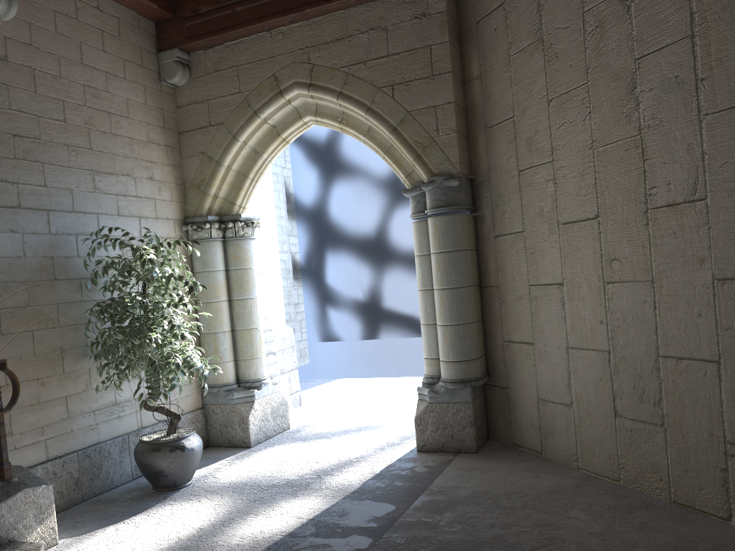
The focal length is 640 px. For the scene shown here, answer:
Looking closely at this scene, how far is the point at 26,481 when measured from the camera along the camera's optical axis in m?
3.04

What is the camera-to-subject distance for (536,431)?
3.84 m

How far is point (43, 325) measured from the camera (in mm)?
3590

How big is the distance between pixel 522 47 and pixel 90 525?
352 cm

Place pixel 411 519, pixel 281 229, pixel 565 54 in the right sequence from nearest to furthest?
pixel 411 519, pixel 565 54, pixel 281 229

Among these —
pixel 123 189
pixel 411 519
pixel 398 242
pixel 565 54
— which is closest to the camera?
pixel 411 519

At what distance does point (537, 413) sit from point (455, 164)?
5.27 ft

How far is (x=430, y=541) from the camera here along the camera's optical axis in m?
2.75

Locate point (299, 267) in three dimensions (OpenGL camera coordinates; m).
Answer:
(-0.70, 0.38, -6.57)

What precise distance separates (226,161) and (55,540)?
108 inches

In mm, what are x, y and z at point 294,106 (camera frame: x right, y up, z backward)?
(-517, 1411, -4515)

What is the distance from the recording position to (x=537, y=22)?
348 cm

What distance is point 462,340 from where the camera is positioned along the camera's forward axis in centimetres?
401

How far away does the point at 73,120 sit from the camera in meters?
3.89

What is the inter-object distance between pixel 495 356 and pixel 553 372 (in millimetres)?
582

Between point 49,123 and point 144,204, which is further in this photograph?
point 144,204

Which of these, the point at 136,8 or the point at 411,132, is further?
the point at 136,8

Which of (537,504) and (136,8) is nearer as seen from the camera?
(537,504)

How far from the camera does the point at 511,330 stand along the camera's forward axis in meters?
3.98

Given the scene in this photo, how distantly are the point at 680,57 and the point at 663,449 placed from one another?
5.70 feet

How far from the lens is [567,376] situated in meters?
3.53

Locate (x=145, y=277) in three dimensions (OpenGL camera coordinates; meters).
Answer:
(-1.26, 0.16, -3.61)

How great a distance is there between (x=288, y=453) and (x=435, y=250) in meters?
1.74
